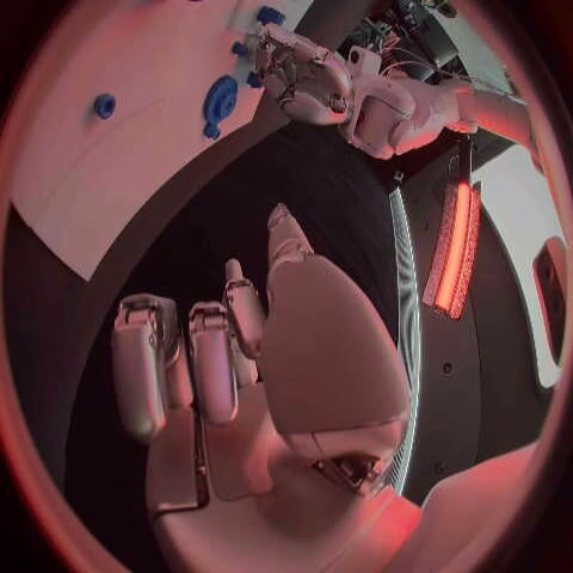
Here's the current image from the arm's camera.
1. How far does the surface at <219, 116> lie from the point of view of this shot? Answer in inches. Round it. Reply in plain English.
The depth of the surface at <219, 116> is 7 inches.
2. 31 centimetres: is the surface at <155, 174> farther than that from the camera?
no
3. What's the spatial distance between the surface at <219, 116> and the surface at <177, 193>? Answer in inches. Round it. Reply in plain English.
The 3D distance between the surface at <219, 116> and the surface at <177, 193> comes to 5 inches.
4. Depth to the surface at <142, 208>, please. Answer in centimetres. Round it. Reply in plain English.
The surface at <142, 208> has a depth from the camera of 16 centimetres.
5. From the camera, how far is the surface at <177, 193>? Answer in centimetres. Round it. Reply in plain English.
In camera coordinates, the surface at <177, 193> has a depth of 24 centimetres.
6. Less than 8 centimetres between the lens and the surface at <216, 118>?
no
